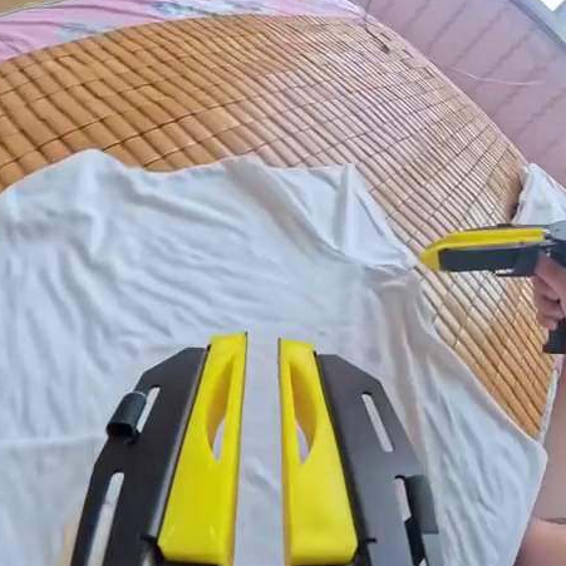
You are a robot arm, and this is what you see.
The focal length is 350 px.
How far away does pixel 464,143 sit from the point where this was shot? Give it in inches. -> About 25.6 inches
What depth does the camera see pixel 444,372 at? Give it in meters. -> About 0.317 meters
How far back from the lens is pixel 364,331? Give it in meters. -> About 0.303 meters
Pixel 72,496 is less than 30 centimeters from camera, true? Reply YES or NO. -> YES
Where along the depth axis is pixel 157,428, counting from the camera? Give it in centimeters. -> About 7.7 centimeters
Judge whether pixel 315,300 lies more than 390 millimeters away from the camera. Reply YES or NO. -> NO
